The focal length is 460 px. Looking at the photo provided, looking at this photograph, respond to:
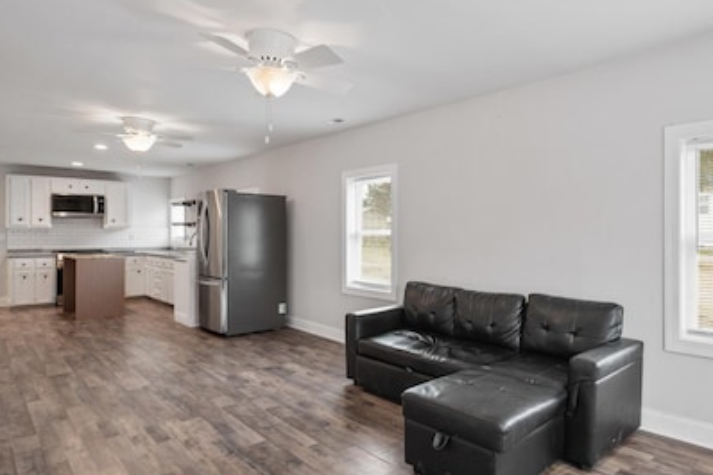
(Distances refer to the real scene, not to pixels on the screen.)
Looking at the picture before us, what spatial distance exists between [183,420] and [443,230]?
8.64ft

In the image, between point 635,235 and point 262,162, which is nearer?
point 635,235

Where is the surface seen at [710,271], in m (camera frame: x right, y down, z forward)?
(2.30, 0.22, 2.67)

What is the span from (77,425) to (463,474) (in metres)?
2.71

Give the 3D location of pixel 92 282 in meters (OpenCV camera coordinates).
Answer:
(-3.92, 0.69, 7.92)

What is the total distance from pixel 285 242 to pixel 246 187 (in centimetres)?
170

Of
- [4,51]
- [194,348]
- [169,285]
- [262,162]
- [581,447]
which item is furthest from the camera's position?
[169,285]

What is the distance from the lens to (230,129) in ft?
19.4

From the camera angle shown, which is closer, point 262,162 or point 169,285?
point 262,162

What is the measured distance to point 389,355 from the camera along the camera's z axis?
3632 millimetres

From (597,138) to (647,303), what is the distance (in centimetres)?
123

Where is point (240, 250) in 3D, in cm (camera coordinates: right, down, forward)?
(-142, 17, 639)

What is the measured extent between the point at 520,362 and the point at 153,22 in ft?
10.2

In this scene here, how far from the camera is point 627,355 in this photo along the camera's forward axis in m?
2.68

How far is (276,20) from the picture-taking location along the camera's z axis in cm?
281

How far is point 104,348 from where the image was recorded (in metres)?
5.83

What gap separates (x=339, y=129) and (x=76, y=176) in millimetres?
6830

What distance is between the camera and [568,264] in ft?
10.9

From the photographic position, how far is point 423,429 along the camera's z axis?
2470mm

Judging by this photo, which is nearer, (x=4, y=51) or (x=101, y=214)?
(x=4, y=51)

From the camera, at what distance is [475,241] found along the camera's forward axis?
4126 mm

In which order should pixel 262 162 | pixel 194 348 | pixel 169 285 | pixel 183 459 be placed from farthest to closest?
pixel 169 285
pixel 262 162
pixel 194 348
pixel 183 459

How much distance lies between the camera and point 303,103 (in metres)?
4.55
